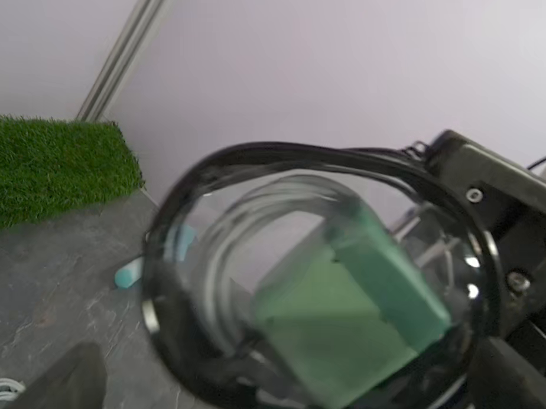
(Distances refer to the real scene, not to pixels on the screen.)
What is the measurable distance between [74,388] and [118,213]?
63.1cm

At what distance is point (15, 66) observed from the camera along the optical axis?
60.8cm

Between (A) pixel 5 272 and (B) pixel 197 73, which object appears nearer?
(A) pixel 5 272

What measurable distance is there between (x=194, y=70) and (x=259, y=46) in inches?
5.45

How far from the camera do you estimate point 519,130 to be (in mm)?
627

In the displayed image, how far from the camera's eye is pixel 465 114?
2.108 feet

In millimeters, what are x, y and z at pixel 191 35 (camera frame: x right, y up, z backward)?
(-159, 311, -742)

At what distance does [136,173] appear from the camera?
29.00 inches

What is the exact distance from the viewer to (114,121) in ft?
2.522

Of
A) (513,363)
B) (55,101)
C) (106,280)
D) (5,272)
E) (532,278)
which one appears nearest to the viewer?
(513,363)

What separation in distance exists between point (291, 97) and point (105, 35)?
0.368 m

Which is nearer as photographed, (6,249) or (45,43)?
(6,249)

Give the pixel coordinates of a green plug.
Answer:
[350, 325]

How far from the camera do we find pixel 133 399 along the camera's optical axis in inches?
18.94

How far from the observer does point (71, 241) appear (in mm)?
583

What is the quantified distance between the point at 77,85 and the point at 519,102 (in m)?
0.790

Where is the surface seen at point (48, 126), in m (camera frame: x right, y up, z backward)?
(-0.369, 0.124, -0.651)

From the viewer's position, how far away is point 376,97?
0.675 m
